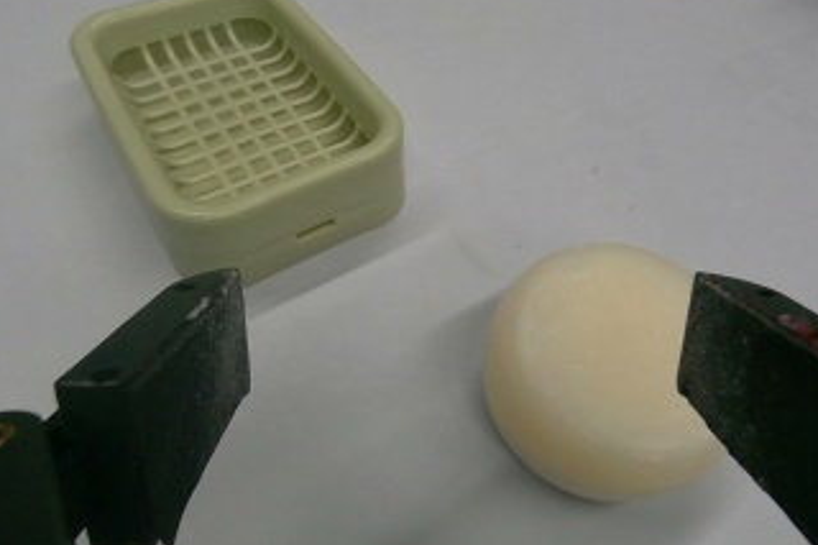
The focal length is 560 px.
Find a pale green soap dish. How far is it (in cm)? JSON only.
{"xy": [241, 121], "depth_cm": 20.1}
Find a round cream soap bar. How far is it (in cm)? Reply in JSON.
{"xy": [594, 369], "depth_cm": 13.5}
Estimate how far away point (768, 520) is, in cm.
14.8
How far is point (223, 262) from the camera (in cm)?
16.8
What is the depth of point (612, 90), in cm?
25.5
